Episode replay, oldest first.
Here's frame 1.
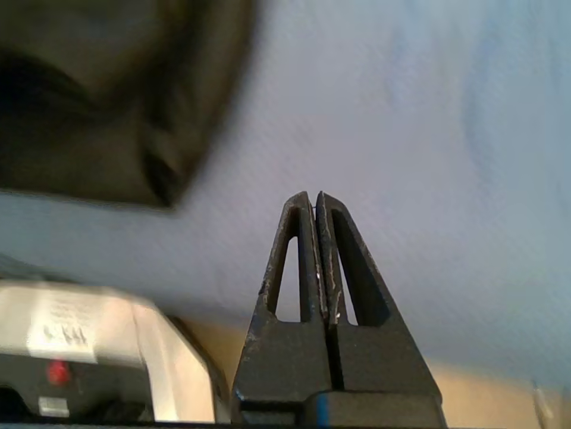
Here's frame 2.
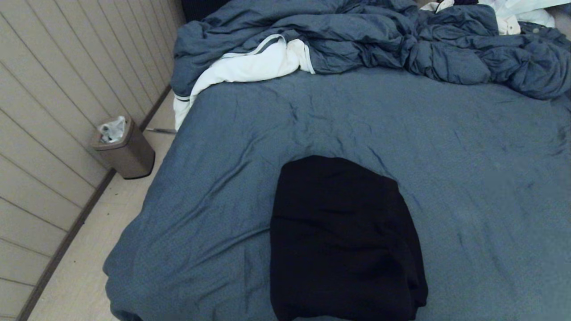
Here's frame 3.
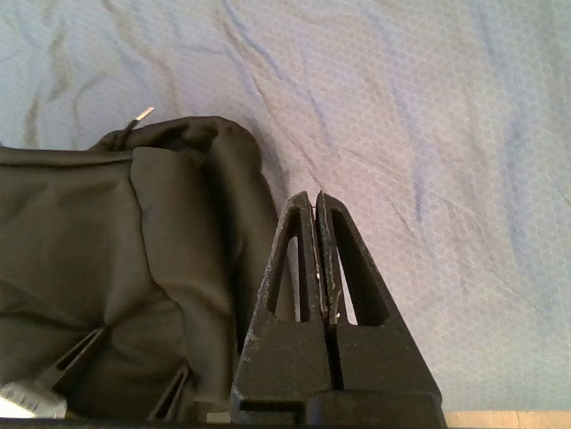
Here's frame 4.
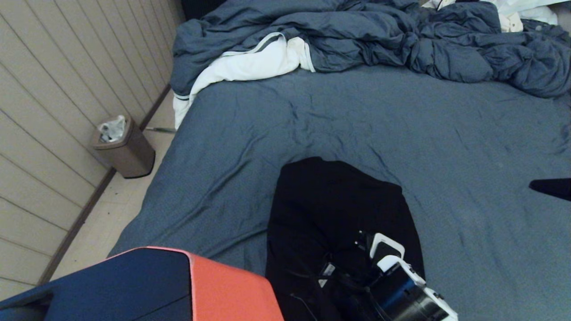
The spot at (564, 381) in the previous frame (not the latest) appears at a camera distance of 30.5 cm.
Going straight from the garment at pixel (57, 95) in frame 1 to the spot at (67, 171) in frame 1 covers 5.1 cm.
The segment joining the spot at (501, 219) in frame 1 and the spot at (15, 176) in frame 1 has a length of 34.9 cm.
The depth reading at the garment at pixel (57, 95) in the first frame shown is 25.7 cm.
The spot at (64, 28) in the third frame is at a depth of 40.7 cm.
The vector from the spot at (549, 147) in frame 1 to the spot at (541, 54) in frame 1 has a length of 8.1 cm.
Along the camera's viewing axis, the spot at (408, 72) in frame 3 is 31.9 cm out.
